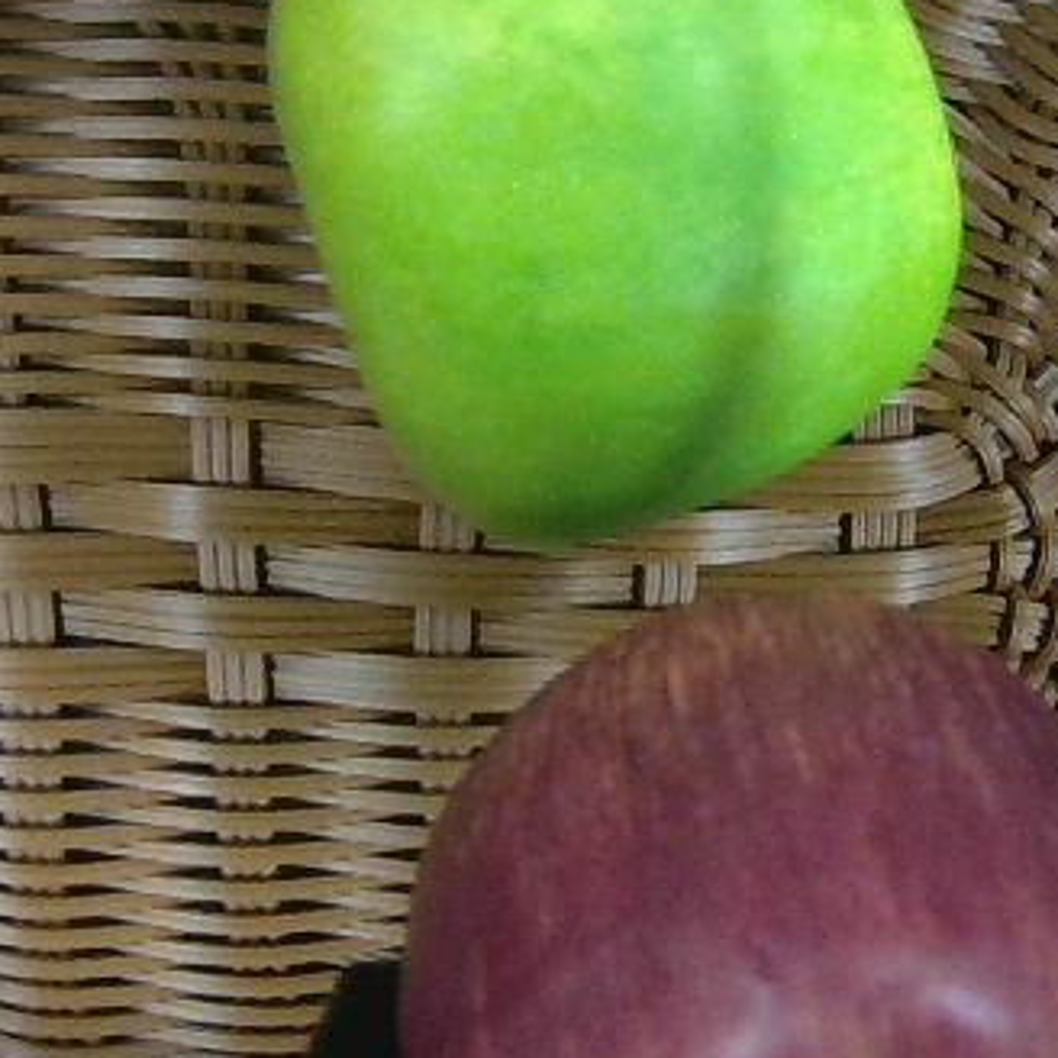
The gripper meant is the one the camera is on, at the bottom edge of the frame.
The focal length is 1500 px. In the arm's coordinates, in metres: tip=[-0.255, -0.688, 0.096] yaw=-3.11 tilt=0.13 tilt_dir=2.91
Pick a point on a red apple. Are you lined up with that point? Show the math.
Red apple: at (801, 949)
Going straight down, the gripper lands at: (686, 761)
Gap right in the image ≈ -0.005 m (as if seen from straight overhead; perspective puts the point's pixel right of the landing spot)
Gap up in the image ≈ 0.023 m (as if seen from straight overhead; perspective puts the point's pixel below the landing spot)
Image right, in the arm's axes = (cos(yaw), sin(yaw)) = (cos(-3.11), sin(-3.11)) = (-1.000, -0.032)
Image up, in the arm's axes = (-sin(yaw), cos(yaw)) = (0.032, -1.000)
Move = gap right * image right + gap up * image up = -0.005 * (-1.000, -0.032) + 0.023 * (0.032, -1.000) = (0.006, -0.023) m
Target = tip + move = (-0.255, -0.688) + (0.006, -0.023) = (-0.249, -0.711) m
Distance to move = sqrt(0.006^2 + (-0.023)^2) = 0.024 m
Lined up (within 0.02 m)? 0.024 >= 0.02, so no
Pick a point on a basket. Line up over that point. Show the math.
Basket: at (75, 669)
Going straight down, the gripper lands at: (686, 761)
Gap right in the image ≈ -0.092 m
Gap up in the image ≈ 0.021 m
Image right, in the arm's axes = (cos(yaw), sin(yaw)) = (cos(-3.11), sin(-3.11)) = (-1.000, -0.032)
Image up, in the arm's axes = (-sin(yaw), cos(yaw)) = (0.032, -1.000)
Move = gap right * image right + gap up * image up = -0.092 * (-1.000, -0.032) + 0.021 * (0.032, -1.000) = (0.093, -0.018) m
Target = tip + move = (-0.255, -0.688) + (0.093, -0.018) = (-0.162, -0.706) m
Distance to move = sqrt(0.093^2 + (-0.018)^2) = 0.095 m
Lined up already (within 0.02 m)? 0.095 >= 0.02, so no
